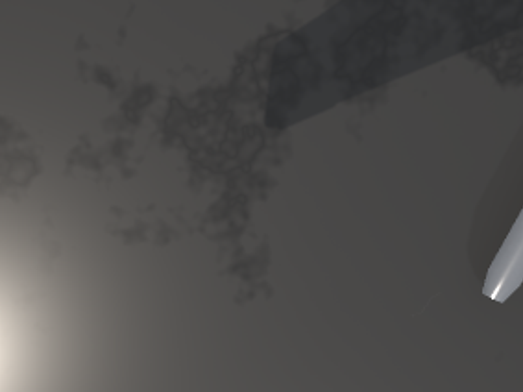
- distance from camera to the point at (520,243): 21 cm
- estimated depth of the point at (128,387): 21 cm
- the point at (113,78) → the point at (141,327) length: 8 cm
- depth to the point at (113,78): 20 cm
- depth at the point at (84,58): 20 cm
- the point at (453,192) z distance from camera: 22 cm
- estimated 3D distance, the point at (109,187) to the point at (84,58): 4 cm
